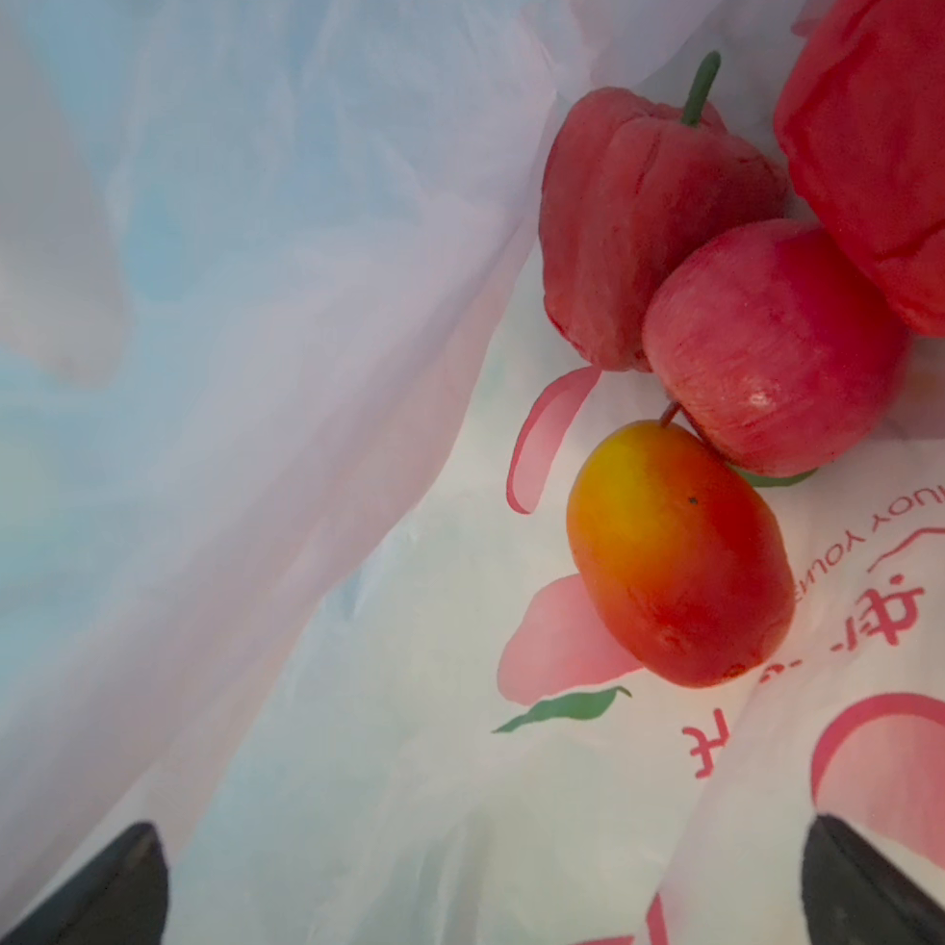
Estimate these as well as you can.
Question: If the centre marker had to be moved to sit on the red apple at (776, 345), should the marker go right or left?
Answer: right

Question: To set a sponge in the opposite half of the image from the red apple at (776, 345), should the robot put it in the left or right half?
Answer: left

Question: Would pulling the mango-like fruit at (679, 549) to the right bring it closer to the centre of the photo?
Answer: no

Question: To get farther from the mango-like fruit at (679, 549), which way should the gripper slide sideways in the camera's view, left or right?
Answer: left

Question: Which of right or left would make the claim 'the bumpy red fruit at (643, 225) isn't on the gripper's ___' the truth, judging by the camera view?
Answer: left

